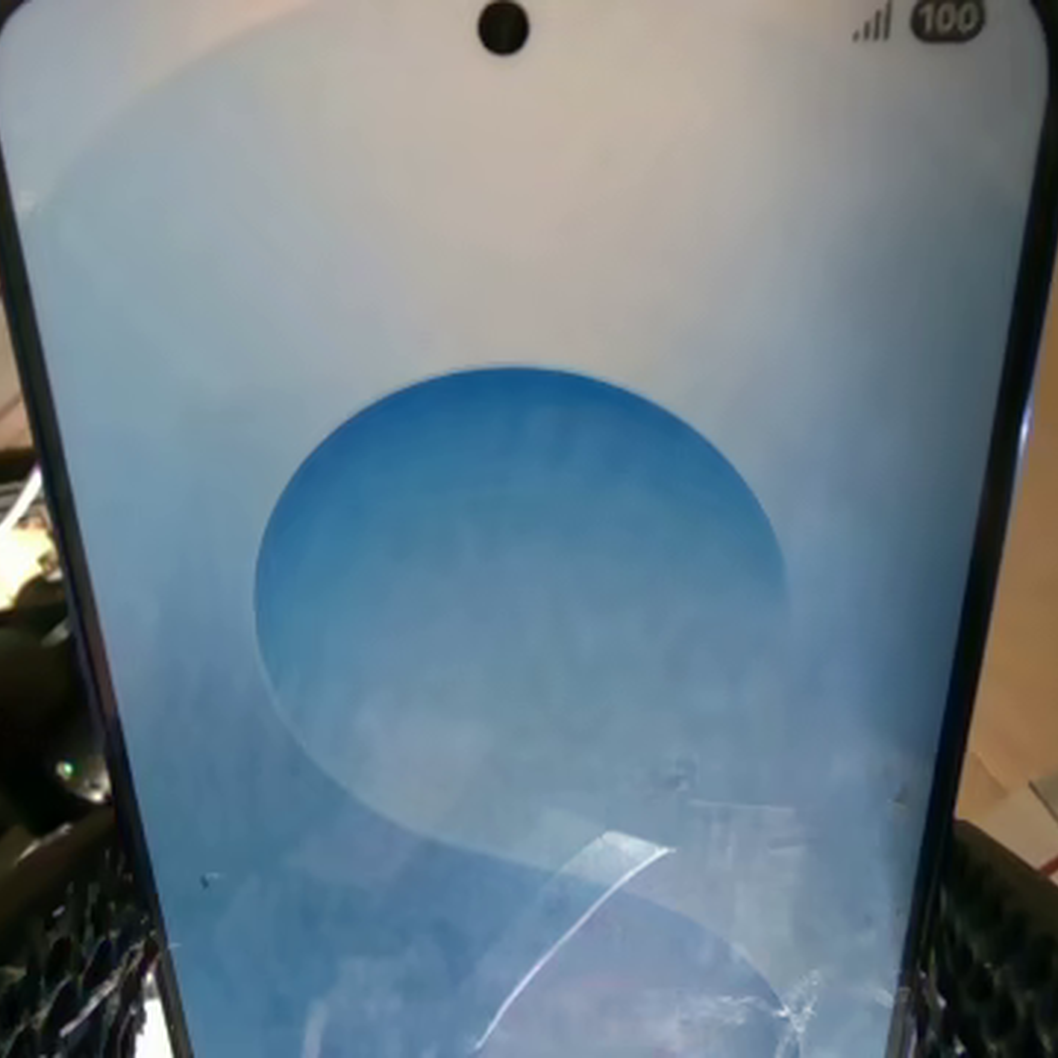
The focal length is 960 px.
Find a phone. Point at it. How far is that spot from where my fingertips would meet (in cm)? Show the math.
Where the fingertips would meet: pixel (532, 868), depth ~ 9.5 cm
Phone: pixel (524, 292), depth ~ 7.0 cm
Forward = object depth - fingertip depth = 7.0 - 9.5 = -2.5 cm
Right of the fingertips ~ 0.0 cm
Down from the fingertips ~ -5.1 cm
Distance = sqrt(forward**2 + right**2 + down**2) = sqrt((-2.5)**2 + 0.0**2 + (-5.1)**2) = 5.7 cm
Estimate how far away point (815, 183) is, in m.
0.067
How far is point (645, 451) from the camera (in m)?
0.074
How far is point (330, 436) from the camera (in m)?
0.074
